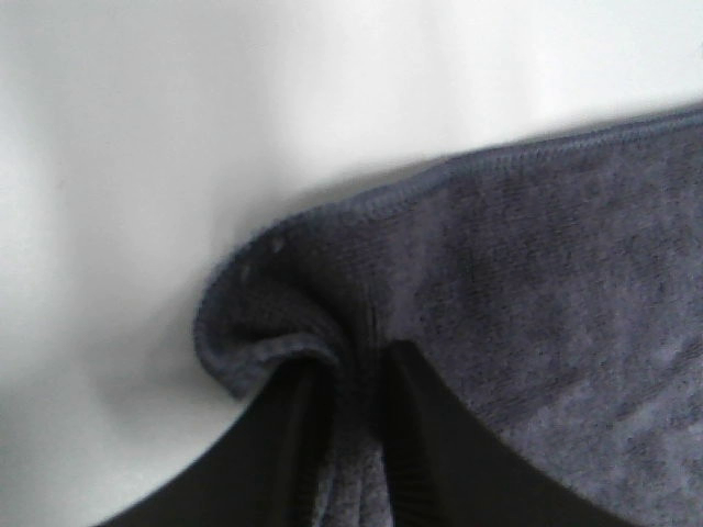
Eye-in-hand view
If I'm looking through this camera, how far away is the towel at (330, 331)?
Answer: Roughly 0.109 m.
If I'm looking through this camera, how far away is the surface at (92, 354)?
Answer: Roughly 0.110 m.
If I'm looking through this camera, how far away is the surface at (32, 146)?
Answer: Roughly 0.102 m.
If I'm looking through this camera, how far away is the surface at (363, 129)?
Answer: Roughly 0.126 m.
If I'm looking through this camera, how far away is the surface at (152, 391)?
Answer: Roughly 0.115 m.
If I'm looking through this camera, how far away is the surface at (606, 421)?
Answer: Roughly 0.154 m.
